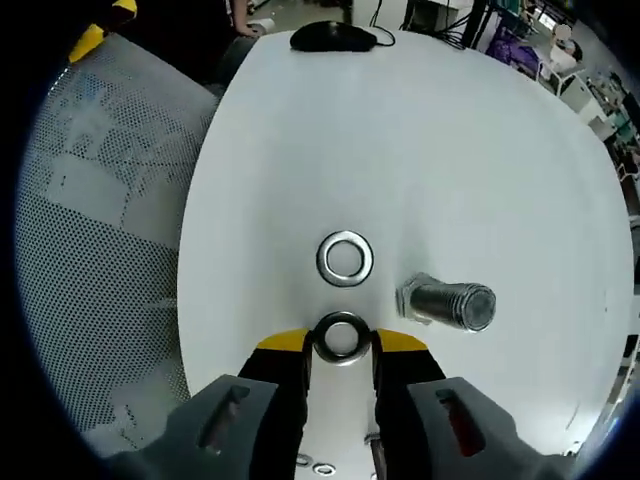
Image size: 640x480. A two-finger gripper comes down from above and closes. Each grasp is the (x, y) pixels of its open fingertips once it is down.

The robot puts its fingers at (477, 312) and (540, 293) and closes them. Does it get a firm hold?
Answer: No

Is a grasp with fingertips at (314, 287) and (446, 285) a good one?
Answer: No

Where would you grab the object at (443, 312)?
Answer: [[441, 339], [448, 266]]

